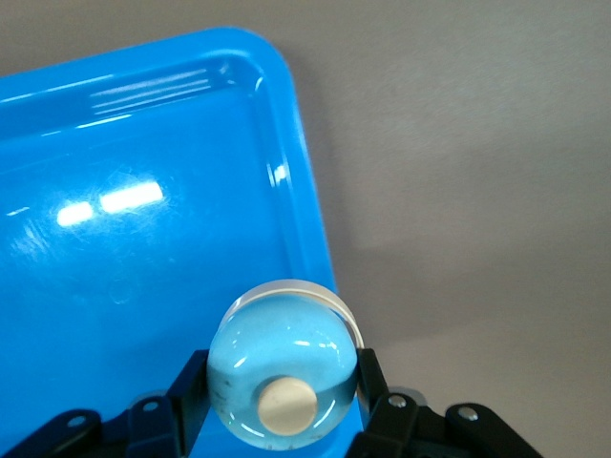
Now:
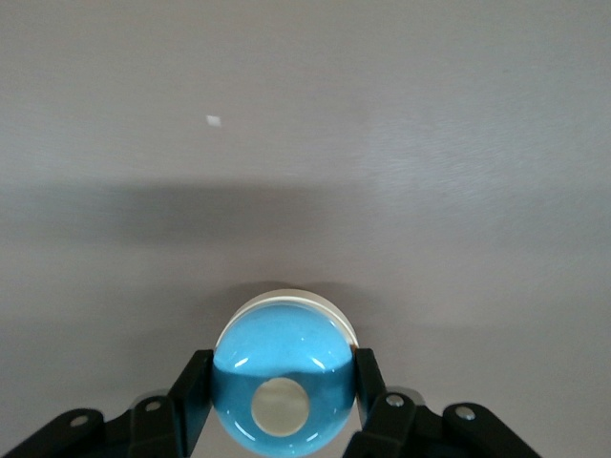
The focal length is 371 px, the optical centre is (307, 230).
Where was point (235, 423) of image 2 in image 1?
moved
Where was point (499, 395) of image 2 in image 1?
out of view
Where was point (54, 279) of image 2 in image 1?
[456, 21]
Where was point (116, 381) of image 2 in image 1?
[526, 98]
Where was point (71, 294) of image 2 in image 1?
[473, 30]
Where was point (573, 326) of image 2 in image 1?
out of view
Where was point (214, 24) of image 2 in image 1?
out of view
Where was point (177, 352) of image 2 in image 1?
[575, 54]
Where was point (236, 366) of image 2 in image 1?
moved
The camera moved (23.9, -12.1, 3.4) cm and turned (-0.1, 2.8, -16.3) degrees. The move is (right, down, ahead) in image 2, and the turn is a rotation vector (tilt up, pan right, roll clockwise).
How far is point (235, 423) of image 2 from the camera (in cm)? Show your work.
In image 1: it moved, so can't triangulate
Depth by eye ≈ 12.9 cm
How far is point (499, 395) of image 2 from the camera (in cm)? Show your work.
In image 1: out of view, so can't triangulate
Depth by eye ≈ 19.3 cm
